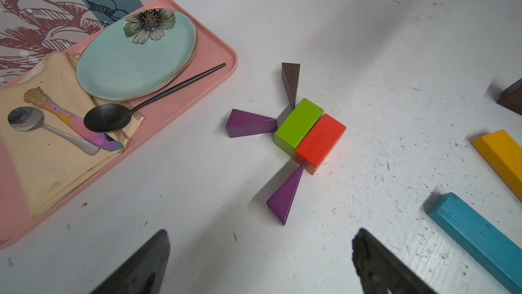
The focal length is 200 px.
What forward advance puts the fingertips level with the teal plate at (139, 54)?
Approx. 0.297 metres
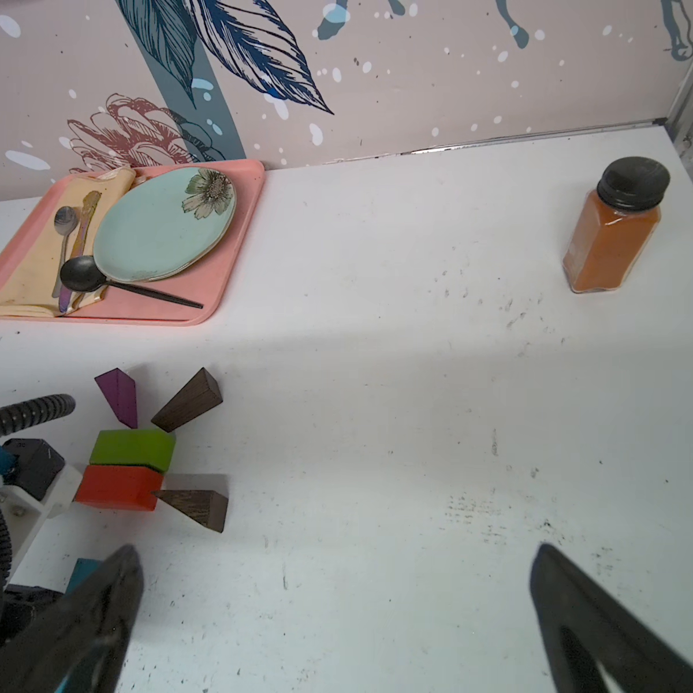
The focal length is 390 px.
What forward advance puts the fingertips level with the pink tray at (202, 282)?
Approx. 0.385 metres
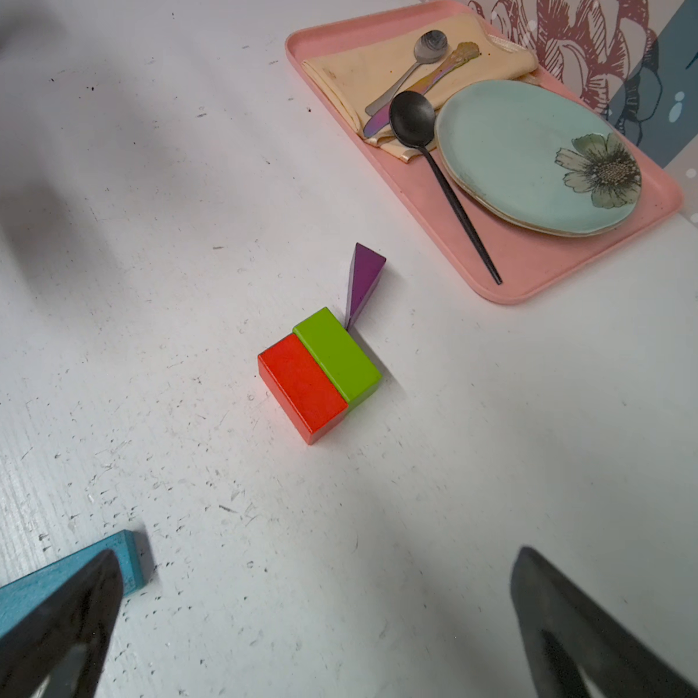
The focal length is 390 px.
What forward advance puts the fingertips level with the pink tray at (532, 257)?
Approx. 0.277 metres
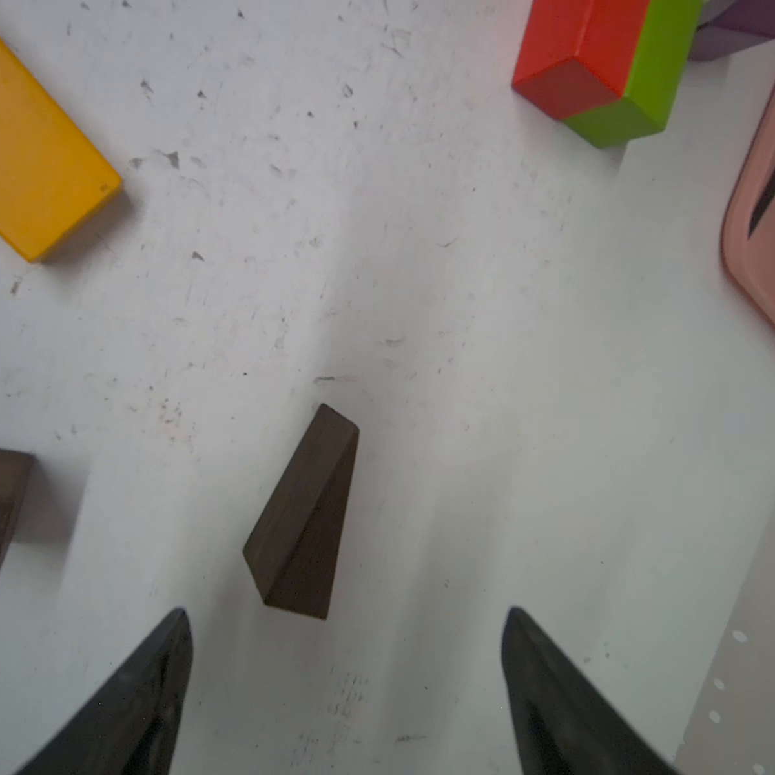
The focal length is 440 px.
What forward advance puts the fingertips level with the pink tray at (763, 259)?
Approx. 0.229 metres
